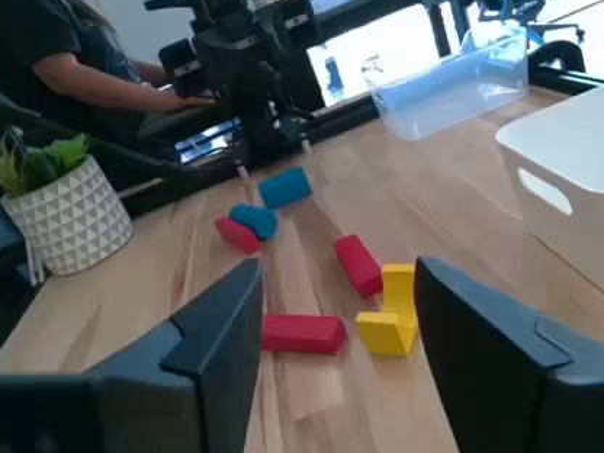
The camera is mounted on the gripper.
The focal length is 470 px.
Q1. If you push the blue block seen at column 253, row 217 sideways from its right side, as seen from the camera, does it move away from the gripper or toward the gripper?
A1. away from the gripper

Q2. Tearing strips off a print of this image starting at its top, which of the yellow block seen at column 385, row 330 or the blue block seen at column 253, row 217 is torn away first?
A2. the blue block

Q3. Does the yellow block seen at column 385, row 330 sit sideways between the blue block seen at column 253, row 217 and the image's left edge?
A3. no

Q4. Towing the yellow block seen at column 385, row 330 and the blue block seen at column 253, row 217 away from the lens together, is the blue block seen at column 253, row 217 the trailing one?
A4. no

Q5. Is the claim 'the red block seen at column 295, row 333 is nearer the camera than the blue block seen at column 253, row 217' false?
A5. no

